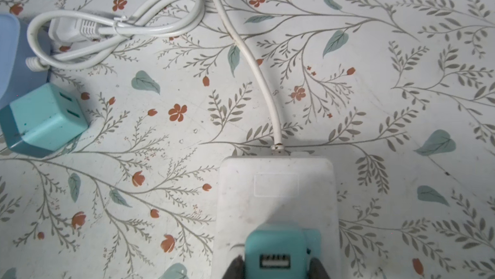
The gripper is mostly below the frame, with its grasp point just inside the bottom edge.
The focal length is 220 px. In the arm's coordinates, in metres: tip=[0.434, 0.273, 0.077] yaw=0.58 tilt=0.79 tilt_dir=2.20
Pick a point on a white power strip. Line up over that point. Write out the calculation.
White power strip: pixel (276, 189)
Spot straight below the gripper: (274, 269)
Offset right in the picture ≈ -0.001 m
Offset up in the picture ≈ 0.037 m
Picture right, in the arm's axes = (cos(yaw), sin(yaw)) = (cos(0.58), sin(0.58)) = (0.836, 0.548)
Picture up, in the arm's axes = (-sin(yaw), cos(yaw)) = (-0.548, 0.836)
Move = offset right × picture right + offset up × picture up = -0.001 × (0.836, 0.548) + 0.037 × (-0.548, 0.836) = (-0.021, 0.030) m
New position = tip + move = (0.434, 0.273) + (-0.021, 0.030) = (0.413, 0.303) m
Length of the move = √((-0.021)² + 0.030²) = 0.037 m
Lined up before moving (within 0.02 m)? 0.037 ≥ 0.02, so no
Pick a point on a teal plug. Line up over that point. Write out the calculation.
Teal plug: pixel (41, 120)
Spot straight below the gripper: (274, 269)
Offset right in the picture ≈ -0.182 m
Offset up in the picture ≈ 0.091 m
Picture right, in the arm's axes = (cos(yaw), sin(yaw)) = (cos(0.58), sin(0.58)) = (0.836, 0.548)
Picture up, in the arm's axes = (-sin(yaw), cos(yaw)) = (-0.548, 0.836)
Move = offset right × picture right + offset up × picture up = -0.182 × (0.836, 0.548) + 0.091 × (-0.548, 0.836) = (-0.202, -0.024) m
New position = tip + move = (0.434, 0.273) + (-0.202, -0.024) = (0.232, 0.249) m
Length of the move = √((-0.202)² + (-0.024)²) = 0.203 m
Lined up before moving (within 0.02 m)? 0.203 ≥ 0.02, so no
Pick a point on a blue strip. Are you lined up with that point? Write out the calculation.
Blue strip: pixel (22, 147)
Spot straight below the gripper: (274, 269)
Offset right in the picture ≈ -0.197 m
Offset up in the picture ≈ 0.072 m
Picture right, in the arm's axes = (cos(yaw), sin(yaw)) = (cos(0.58), sin(0.58)) = (0.836, 0.548)
Picture up, in the arm's axes = (-sin(yaw), cos(yaw)) = (-0.548, 0.836)
Move = offset right × picture right + offset up × picture up = -0.197 × (0.836, 0.548) + 0.072 × (-0.548, 0.836) = (-0.204, -0.048) m
New position = tip + move = (0.434, 0.273) + (-0.204, -0.048) = (0.230, 0.225) m
Length of the move = √((-0.204)² + (-0.048)²) = 0.210 m
Lined up (within 0.02 m)? 0.210 ≥ 0.02, so no
